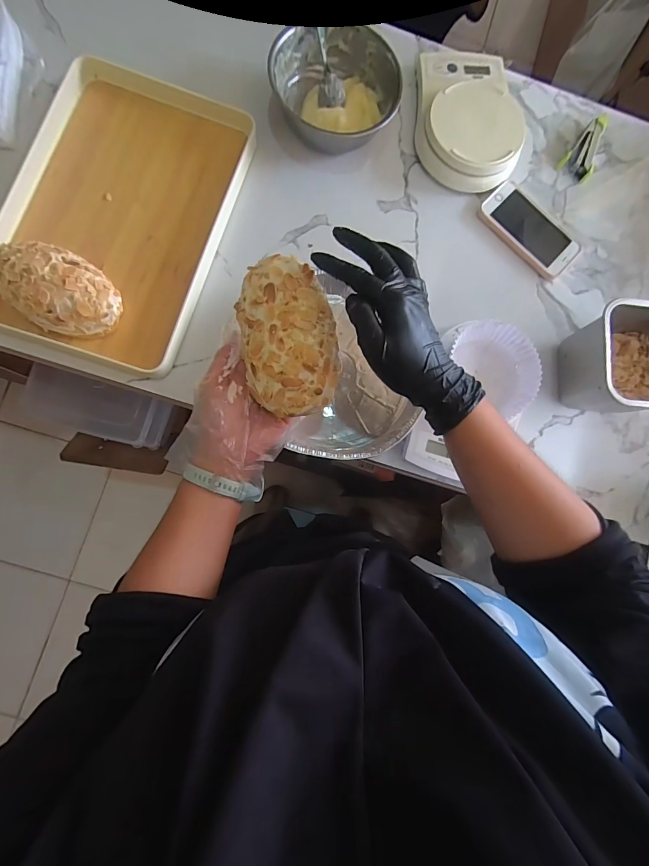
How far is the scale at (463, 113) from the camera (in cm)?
49.3
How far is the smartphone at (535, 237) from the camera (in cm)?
49.7
